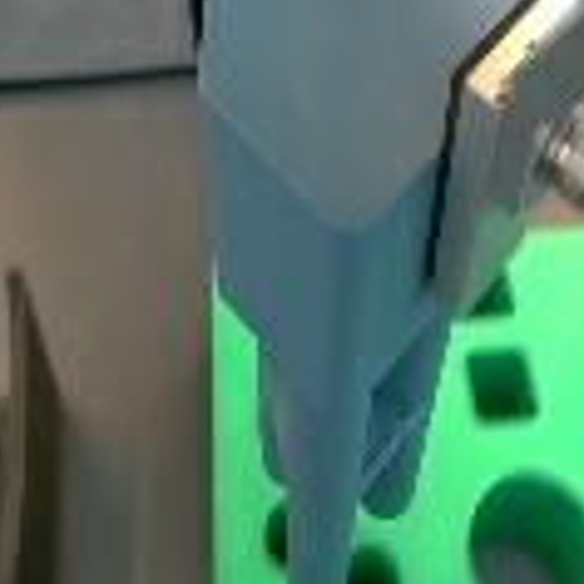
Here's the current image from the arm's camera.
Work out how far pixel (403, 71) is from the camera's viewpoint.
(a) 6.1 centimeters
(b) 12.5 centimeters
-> (b) 12.5 centimeters
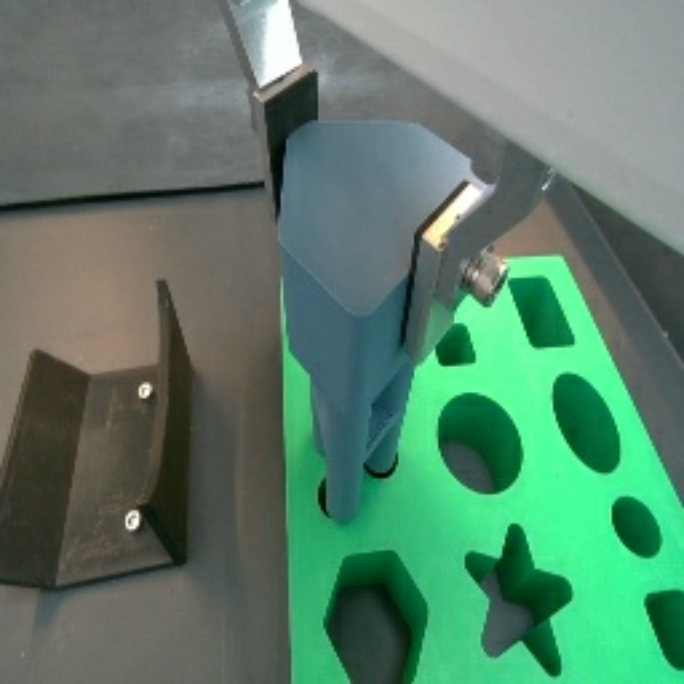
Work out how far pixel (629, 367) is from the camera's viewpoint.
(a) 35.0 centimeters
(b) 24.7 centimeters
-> (a) 35.0 centimeters
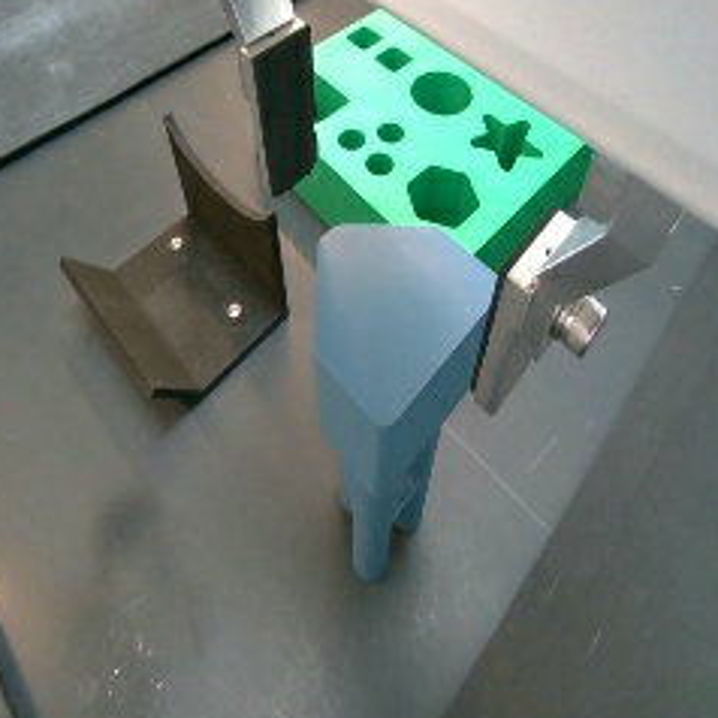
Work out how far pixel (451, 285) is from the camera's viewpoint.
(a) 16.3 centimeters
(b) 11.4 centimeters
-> (a) 16.3 centimeters
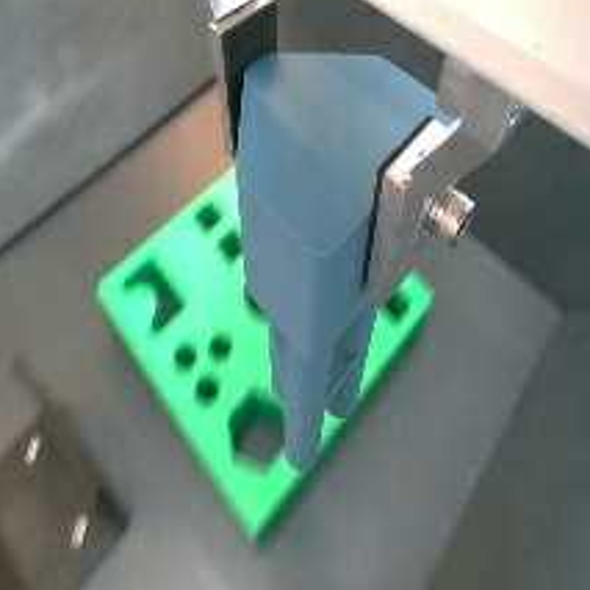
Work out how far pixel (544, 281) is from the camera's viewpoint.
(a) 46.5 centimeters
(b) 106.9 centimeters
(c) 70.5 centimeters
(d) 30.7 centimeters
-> (a) 46.5 centimeters
